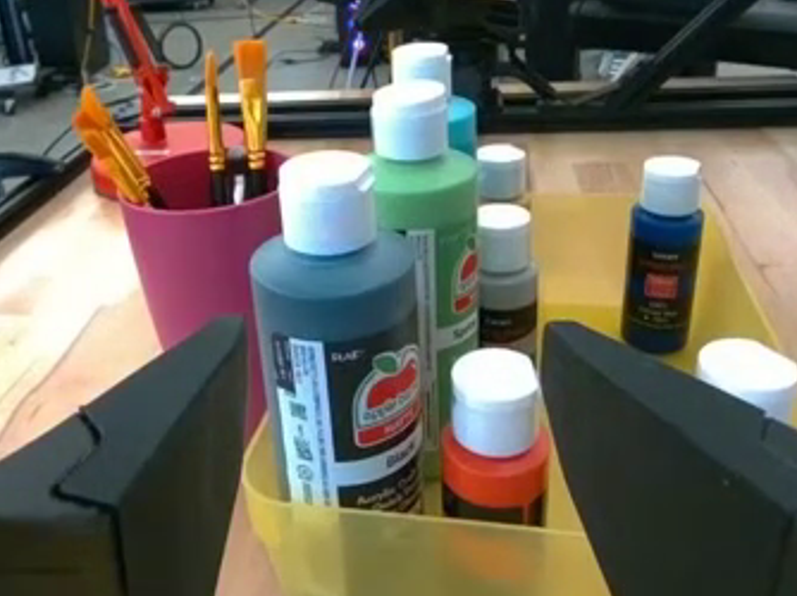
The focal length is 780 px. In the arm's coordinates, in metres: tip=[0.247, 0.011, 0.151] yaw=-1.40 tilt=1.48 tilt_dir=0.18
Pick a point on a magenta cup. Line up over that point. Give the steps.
Magenta cup: pixel (182, 256)
Going straight down, the gripper lands: below the picture
Gap right in the picture ≈ -0.079 m
Gap up in the picture ≈ 0.195 m
Picture right, in the arm's axes = (cos(yaw), sin(yaw)) = (cos(-1.40), sin(-1.40)) = (0.170, -0.985)
Picture up, in the arm's axes = (-sin(yaw), cos(yaw)) = (0.985, 0.170)
Move = gap right × picture right + gap up × picture up = -0.079 × (0.170, -0.985) + 0.195 × (0.985, 0.170) = (0.179, 0.111) m
Target = tip + move = (0.247, 0.011) + (0.179, 0.111) = (0.426, 0.122) m
Distance to move = √(0.179² + 0.111²) = 0.211 m
Lined up already (within 0.02 m)? 0.211 ≥ 0.02, so no
